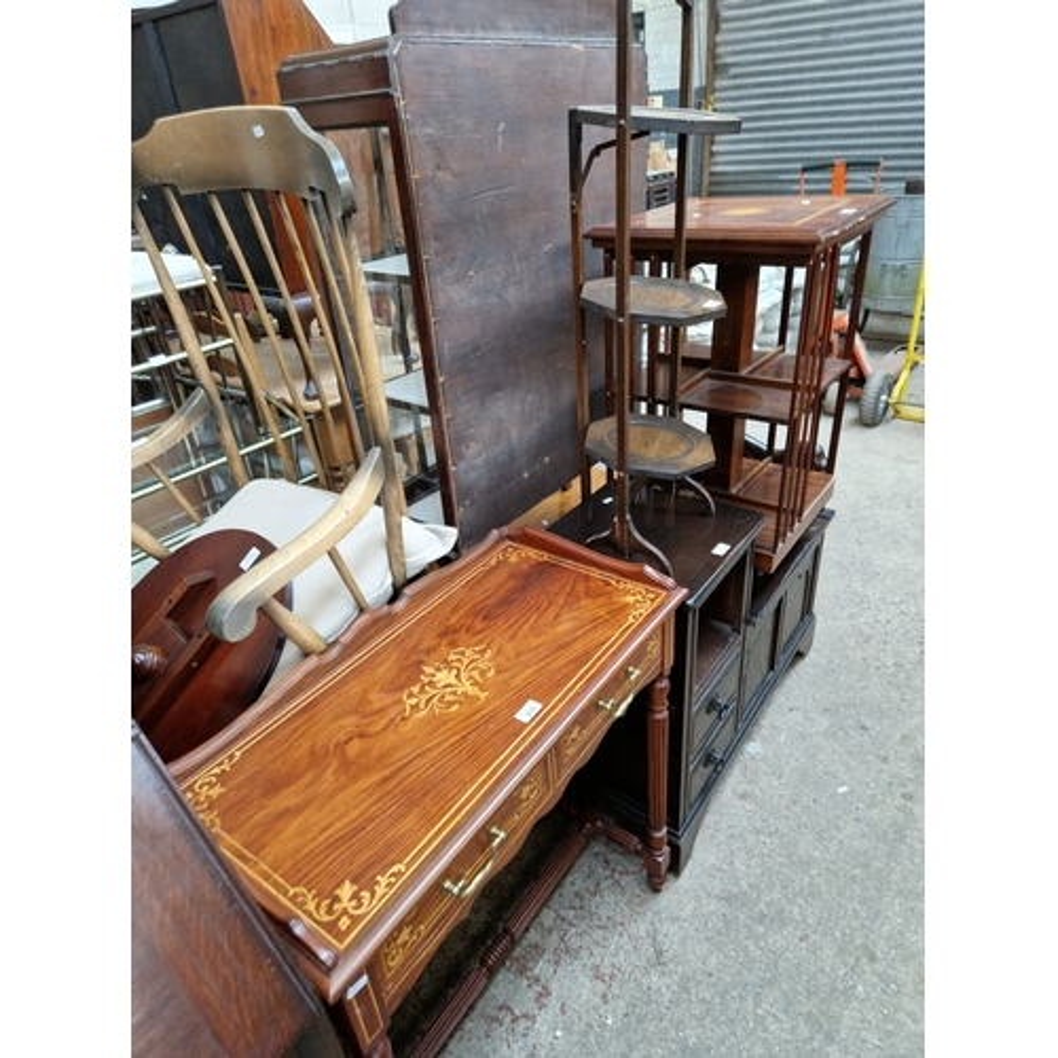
The camera depth at the dark wood cabinet at [709, 654] is 4.8 feet.
